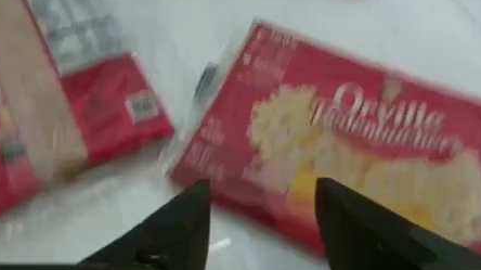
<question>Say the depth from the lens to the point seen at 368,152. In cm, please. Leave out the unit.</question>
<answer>14.8</answer>
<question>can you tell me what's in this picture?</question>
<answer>a blurry close-up of two flat, mostly red packages in clear plastic on a white surface, with dark gripper fingers at the bottom edge.</answer>
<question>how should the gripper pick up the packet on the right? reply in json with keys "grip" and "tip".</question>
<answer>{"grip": "gentle pinch across the packet", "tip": "go slowly, since the loose clear wrap could slip or tear"}</answer>
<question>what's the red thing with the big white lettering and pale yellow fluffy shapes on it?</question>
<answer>an orville redenbacher popcorn packet</answer>
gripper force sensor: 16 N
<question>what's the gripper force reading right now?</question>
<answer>16 N</answer>
